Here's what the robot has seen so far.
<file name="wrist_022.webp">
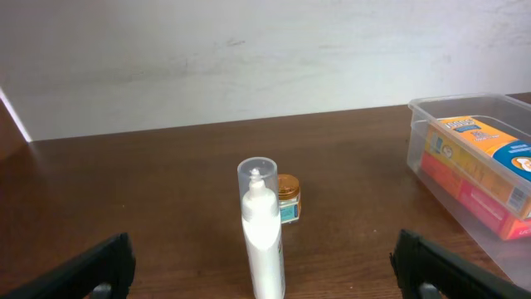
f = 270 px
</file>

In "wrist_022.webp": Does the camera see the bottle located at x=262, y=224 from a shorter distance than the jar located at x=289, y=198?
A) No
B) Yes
B
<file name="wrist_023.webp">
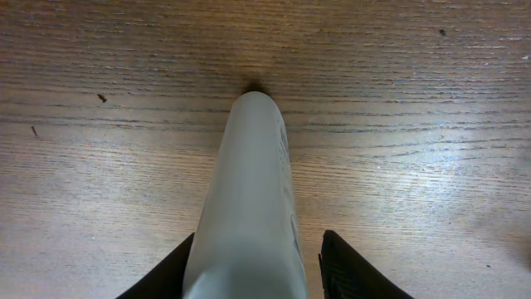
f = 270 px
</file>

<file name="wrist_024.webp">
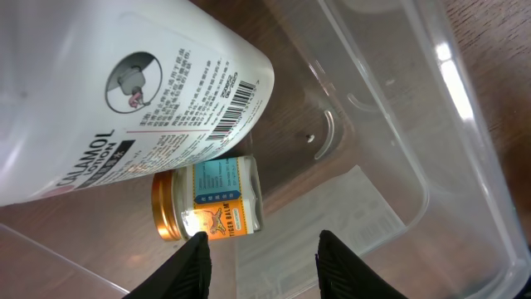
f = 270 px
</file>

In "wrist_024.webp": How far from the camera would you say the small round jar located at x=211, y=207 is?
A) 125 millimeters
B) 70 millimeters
A
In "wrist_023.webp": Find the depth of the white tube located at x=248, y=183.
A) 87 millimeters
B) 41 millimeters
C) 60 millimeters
A
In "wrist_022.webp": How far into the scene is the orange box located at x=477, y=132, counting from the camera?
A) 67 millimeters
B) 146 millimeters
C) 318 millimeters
C
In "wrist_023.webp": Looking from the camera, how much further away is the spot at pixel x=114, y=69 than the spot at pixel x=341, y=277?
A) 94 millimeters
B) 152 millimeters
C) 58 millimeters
C
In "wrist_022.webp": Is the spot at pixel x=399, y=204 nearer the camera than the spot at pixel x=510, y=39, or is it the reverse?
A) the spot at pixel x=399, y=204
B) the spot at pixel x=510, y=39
A
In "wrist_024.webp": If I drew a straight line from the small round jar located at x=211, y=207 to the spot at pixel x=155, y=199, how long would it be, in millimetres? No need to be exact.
26 millimeters
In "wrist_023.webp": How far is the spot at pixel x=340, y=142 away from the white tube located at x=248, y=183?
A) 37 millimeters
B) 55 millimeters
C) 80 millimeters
C
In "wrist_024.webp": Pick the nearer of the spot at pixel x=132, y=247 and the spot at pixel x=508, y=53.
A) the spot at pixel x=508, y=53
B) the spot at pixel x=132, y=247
A
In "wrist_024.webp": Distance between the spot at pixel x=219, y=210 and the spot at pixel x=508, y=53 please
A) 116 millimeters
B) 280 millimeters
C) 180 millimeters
C
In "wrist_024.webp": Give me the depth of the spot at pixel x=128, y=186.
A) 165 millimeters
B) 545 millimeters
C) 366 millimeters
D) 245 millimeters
A
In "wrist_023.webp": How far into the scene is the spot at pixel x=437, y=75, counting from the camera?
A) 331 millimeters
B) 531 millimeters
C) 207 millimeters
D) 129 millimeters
D
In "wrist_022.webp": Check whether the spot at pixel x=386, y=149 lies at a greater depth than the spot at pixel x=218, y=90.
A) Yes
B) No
B
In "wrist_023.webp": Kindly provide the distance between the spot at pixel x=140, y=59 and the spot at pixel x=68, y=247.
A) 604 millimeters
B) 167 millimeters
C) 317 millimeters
B
